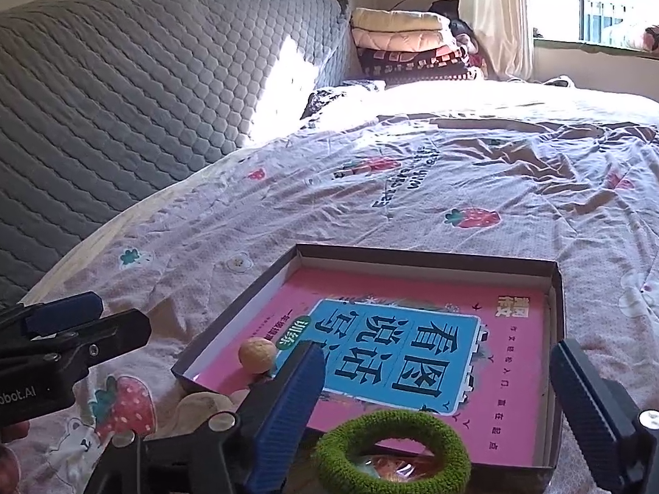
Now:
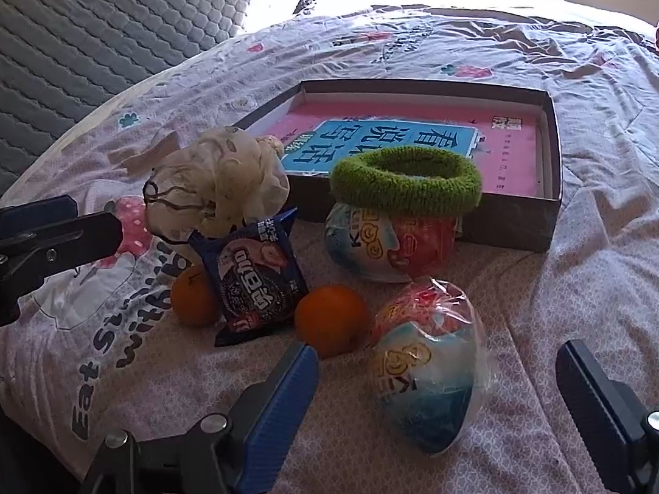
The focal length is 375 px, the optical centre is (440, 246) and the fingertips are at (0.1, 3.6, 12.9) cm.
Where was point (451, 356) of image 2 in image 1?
out of view
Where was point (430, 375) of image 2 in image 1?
out of view
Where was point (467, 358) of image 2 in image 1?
out of view
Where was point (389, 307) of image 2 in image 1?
out of view
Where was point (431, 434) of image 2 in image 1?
out of view
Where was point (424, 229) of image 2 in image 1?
out of view
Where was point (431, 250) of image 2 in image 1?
out of view
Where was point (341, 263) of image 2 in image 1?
out of view
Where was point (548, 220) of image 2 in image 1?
[543, 480]
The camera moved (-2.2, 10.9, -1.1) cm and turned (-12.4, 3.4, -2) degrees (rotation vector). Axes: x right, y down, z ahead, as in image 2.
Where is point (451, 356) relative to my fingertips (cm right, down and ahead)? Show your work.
Same point in image 1: out of view, so can't triangulate
Estimated depth ≈ 13.2 cm
Right of the camera = (x − centre x) × depth / focal length = (451 − 440) × 13.2 / 375 = 0.4 cm
Down from the camera = (y − centre y) × depth / focal length = (356 − 246) × 13.2 / 375 = 3.9 cm
Offset = (right, down, depth) − fingertips = (0.4, 3.9, 13.2) − (0.1, 3.6, 12.9) = (0.3, 0.3, 0.3) cm
Between the fingers? yes
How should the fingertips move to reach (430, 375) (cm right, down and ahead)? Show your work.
Same point in image 1: out of view, so can't triangulate
Estimated depth ≈ 12.8 cm
Right of the camera ≈ -0.3 cm
Down from the camera ≈ 4.6 cm
Offset = (right, down, depth) − fingertips = (-0.3, 4.6, 12.8) − (0.1, 3.6, 12.9) = (-0.4, 1.0, -0.1) cm
Between the fingers? yes
